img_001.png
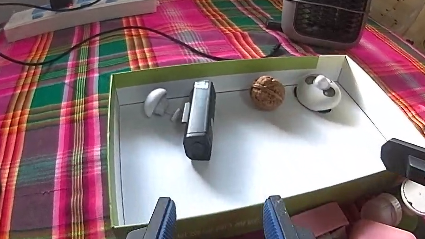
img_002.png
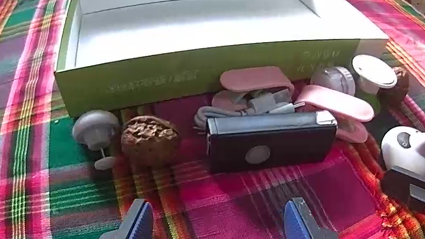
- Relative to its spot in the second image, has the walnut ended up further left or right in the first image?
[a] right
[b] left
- a
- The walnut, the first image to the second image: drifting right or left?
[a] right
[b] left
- b
